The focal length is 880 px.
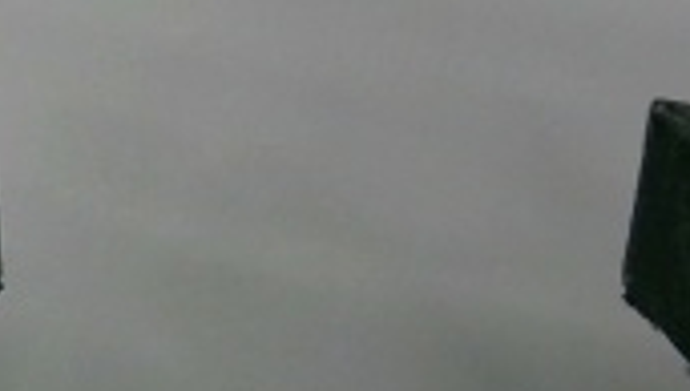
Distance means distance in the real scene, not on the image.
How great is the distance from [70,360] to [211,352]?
19 millimetres

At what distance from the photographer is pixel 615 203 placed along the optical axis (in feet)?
0.455

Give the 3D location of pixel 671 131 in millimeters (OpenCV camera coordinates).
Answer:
(33, -7, 93)

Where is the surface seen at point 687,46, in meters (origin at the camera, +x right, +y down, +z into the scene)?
(0.058, -0.026, 0.154)

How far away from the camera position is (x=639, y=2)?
0.159 meters

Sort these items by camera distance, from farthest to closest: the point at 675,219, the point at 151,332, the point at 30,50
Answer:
1. the point at 30,50
2. the point at 151,332
3. the point at 675,219

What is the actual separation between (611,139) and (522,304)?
33mm

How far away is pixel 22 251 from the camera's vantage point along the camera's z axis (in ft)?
0.414

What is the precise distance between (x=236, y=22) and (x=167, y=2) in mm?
13

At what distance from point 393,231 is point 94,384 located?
48mm

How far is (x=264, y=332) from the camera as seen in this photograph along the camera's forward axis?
124mm

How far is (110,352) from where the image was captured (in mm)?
120

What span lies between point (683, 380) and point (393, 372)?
3.8 centimetres

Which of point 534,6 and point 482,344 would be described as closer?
point 482,344

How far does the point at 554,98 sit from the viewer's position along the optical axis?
0.482 feet

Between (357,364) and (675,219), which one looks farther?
(357,364)

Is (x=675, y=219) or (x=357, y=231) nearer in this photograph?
(x=675, y=219)

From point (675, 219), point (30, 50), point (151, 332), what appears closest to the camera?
point (675, 219)

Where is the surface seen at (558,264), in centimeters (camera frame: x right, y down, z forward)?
(3.0, 0.9, 13.3)

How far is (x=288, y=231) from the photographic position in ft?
0.431

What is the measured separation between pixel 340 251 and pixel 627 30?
66 millimetres

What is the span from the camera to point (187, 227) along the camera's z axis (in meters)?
0.130

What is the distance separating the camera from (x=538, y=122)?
0.473 ft
